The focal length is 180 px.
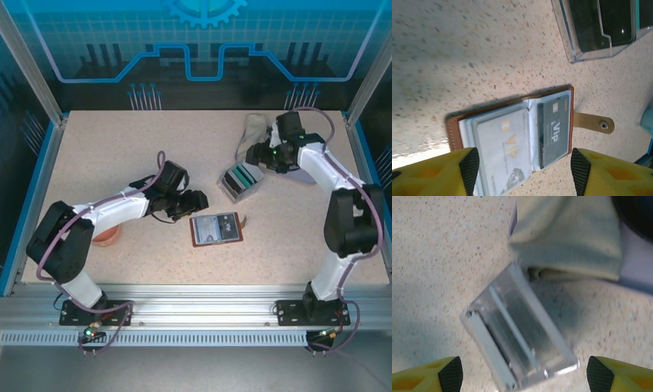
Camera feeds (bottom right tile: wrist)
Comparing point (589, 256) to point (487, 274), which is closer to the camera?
point (589, 256)

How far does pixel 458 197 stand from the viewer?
264 millimetres

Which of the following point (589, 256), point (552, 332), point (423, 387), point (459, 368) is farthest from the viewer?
point (589, 256)

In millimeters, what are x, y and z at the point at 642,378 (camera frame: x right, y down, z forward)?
(47, 33, 69)

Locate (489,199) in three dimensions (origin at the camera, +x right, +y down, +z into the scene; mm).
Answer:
(-45, -127, 242)

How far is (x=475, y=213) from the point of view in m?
0.251

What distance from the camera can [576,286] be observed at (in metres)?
0.197

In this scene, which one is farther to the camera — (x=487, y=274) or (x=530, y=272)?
(x=487, y=274)

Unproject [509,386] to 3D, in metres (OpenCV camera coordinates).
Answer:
(-0.012, 0.088, 0.165)

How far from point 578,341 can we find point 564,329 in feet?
0.066

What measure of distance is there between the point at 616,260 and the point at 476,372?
23.0 cm

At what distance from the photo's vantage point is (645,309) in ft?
0.560

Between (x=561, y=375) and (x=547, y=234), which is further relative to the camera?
(x=561, y=375)

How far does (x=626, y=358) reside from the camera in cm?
17.7

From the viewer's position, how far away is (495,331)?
176mm

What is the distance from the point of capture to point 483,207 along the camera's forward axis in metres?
0.246

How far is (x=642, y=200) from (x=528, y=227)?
0.350 ft

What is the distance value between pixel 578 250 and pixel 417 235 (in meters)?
0.275

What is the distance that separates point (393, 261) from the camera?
0.329 meters

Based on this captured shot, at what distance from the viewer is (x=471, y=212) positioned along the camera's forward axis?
25.4 cm

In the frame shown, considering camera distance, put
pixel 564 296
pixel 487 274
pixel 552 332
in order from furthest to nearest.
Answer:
1. pixel 487 274
2. pixel 564 296
3. pixel 552 332

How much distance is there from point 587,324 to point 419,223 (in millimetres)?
306

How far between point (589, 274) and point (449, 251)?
211 millimetres
